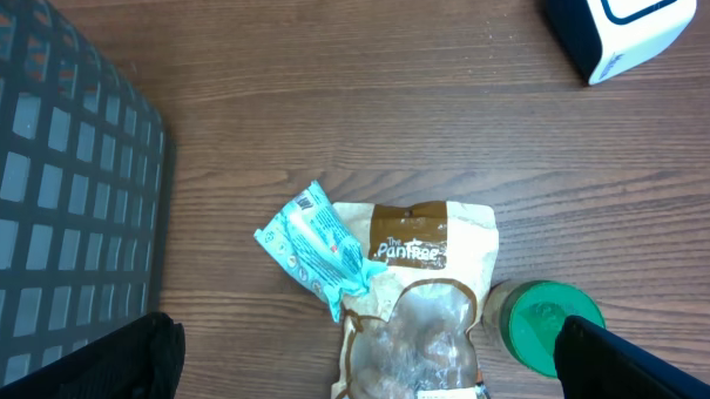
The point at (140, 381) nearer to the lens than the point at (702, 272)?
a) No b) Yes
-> b
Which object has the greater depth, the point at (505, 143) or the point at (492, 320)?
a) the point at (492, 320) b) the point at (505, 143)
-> b
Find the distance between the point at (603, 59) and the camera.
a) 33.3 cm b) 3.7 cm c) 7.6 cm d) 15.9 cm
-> a
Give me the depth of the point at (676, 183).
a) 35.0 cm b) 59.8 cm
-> a
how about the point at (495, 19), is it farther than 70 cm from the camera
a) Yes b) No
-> b
